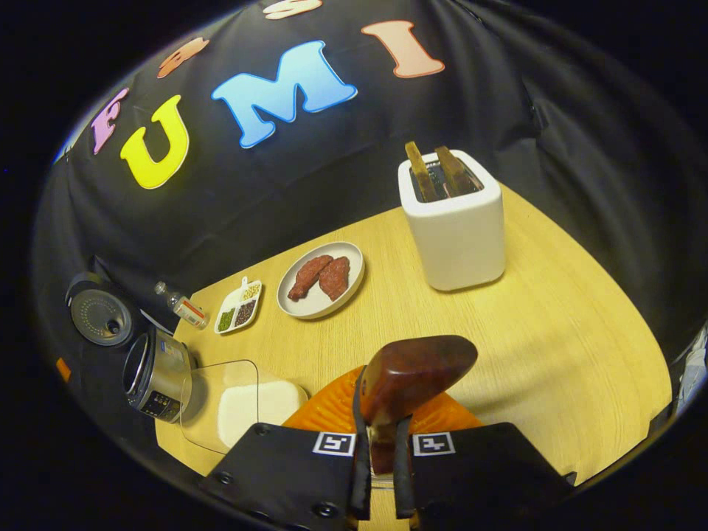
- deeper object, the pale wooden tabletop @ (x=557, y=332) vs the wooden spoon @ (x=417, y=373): pale wooden tabletop
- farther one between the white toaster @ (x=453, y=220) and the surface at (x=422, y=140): surface at (x=422, y=140)
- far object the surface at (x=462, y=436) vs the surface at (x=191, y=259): surface at (x=191, y=259)
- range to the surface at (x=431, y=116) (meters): 0.52
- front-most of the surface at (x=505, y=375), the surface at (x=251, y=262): surface at (x=505, y=375)
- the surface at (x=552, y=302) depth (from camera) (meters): 0.23
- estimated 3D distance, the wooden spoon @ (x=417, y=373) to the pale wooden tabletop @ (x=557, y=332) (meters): 0.27
